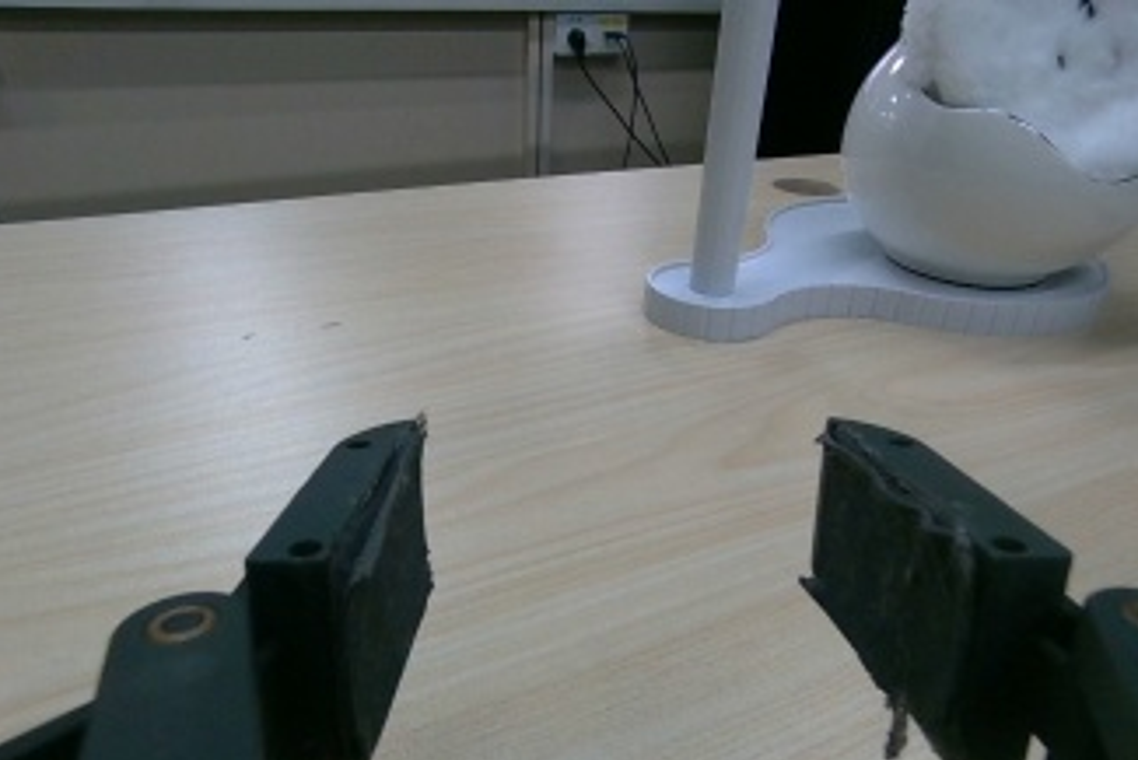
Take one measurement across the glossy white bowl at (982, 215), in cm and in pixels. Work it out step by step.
True size ≈ 12.1 cm
Edge pixels: (845, 130), (1101, 251)
Apparent size = √((1101 − 845)² + (251 − 130)²) = 283 px
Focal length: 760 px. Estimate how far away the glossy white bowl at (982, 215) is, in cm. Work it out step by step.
Depth = focal length × true size / apparent size = 760 × 12.1 / 283 = 32.5 cm
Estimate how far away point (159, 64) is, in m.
1.333
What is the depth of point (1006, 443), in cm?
26.0
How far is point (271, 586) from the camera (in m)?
0.069
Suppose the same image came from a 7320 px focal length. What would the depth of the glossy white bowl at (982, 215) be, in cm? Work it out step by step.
Depth = focal length × true size / apparent size = 7320 × 12.1 / 283 = 313.0 cm
